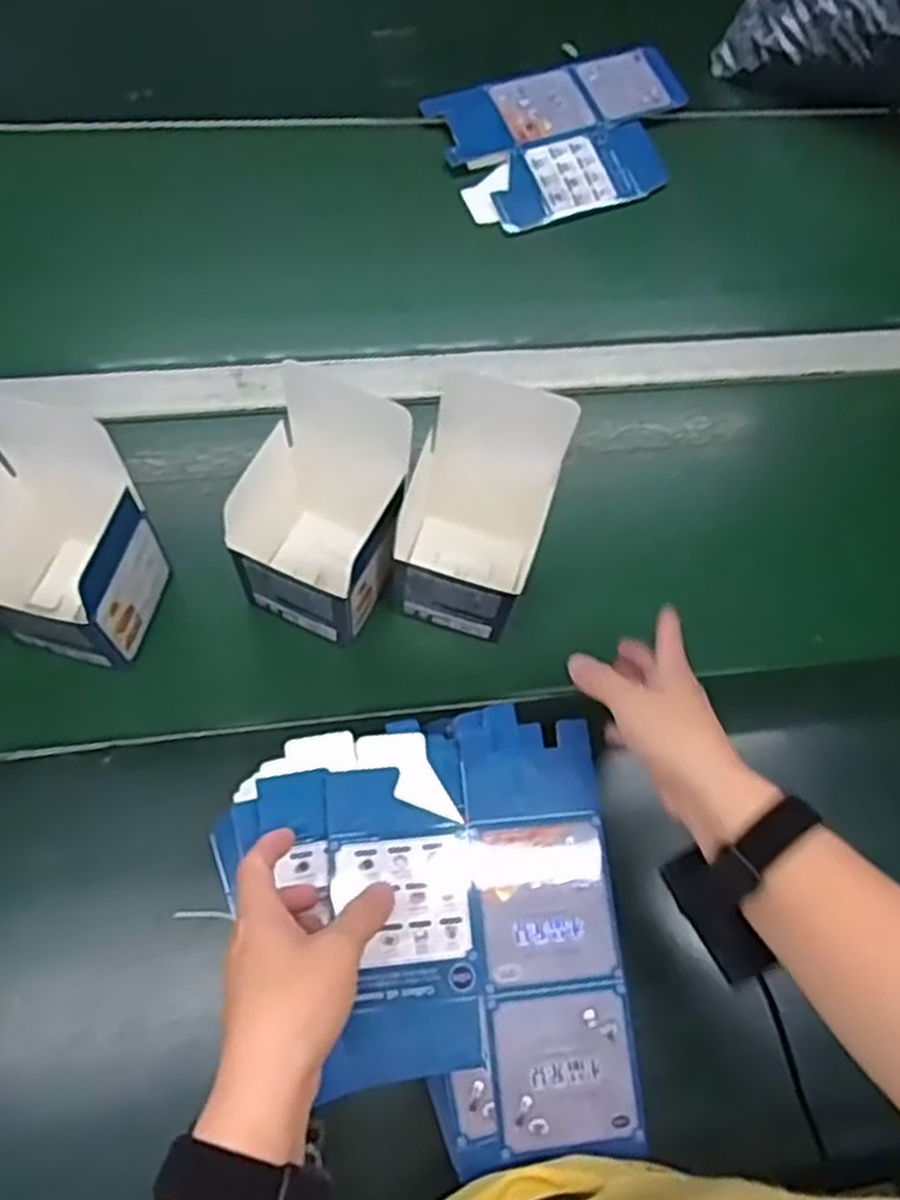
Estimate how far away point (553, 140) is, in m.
0.768
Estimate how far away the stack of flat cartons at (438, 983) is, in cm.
48.1
